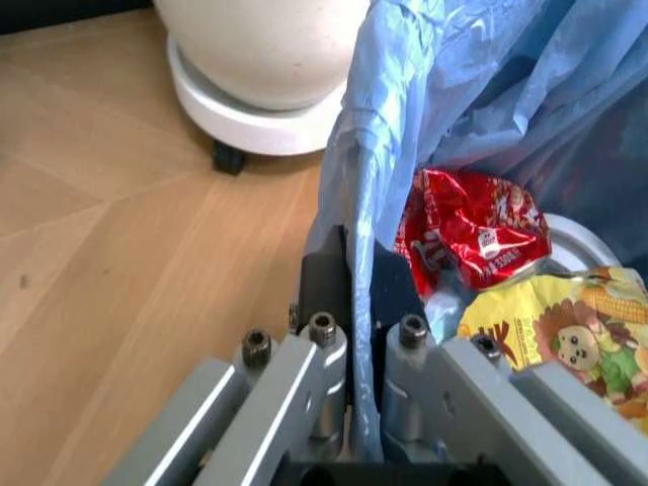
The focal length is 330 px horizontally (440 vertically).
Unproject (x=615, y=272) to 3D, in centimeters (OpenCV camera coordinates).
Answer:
(16.5, 1.2, 18.1)

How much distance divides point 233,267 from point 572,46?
43.4 cm

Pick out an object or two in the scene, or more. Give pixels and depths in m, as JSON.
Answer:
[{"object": "red packet", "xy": [471, 231], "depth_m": 0.196}]

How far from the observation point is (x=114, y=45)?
2.289ft

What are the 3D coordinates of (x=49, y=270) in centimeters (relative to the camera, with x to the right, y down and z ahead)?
(-39.3, 2.9, 46.9)

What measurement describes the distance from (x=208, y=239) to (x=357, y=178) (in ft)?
1.473

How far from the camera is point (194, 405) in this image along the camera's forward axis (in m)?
0.073

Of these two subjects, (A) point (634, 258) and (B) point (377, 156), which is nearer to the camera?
(B) point (377, 156)

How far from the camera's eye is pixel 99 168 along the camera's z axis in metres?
0.554

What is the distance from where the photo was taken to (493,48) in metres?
0.160

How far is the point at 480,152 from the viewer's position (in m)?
0.195

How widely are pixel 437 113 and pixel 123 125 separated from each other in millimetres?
614

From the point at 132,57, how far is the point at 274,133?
41.9 centimetres

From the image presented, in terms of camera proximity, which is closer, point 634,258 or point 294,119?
point 634,258

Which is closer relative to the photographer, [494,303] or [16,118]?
[494,303]

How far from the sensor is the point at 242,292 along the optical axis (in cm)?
48.1

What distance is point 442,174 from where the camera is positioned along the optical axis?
20.1 centimetres

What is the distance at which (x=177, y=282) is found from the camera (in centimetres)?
47.9
